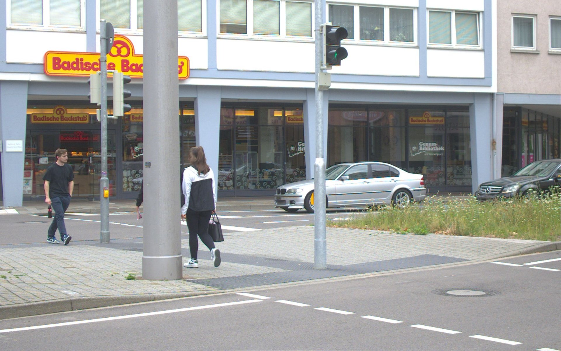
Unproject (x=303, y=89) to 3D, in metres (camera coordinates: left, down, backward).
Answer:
(-0.83, -2.73, -33.68)

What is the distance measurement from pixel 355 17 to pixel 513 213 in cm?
1762

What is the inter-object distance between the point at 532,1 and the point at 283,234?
21.1m

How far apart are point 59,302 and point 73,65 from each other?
20.7 meters

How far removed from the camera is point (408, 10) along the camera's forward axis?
35.4 m

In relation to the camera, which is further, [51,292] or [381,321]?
[51,292]

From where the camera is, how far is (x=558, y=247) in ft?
51.1

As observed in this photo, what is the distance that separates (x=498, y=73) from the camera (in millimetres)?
35934

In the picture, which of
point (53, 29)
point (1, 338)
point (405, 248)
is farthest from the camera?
point (53, 29)

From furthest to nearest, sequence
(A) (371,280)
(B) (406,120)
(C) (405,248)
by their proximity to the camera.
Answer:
(B) (406,120) → (C) (405,248) → (A) (371,280)

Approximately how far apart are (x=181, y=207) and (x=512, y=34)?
26.8m

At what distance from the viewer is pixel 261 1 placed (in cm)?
3268

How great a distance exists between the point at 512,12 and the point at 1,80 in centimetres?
1844

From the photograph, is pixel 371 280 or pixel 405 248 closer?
pixel 371 280

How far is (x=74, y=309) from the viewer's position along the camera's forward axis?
33.6 ft

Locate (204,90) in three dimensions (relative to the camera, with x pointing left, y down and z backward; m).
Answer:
(2.41, -2.61, -32.32)

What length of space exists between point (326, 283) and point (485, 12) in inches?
1010

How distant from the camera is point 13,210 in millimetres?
28991

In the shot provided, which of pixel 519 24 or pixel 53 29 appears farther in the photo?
pixel 519 24

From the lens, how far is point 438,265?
46.2 feet

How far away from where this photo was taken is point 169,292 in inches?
445

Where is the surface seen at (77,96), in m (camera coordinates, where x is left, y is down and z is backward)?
(6.64, -2.47, -33.01)

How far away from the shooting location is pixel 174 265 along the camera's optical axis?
40.3 feet
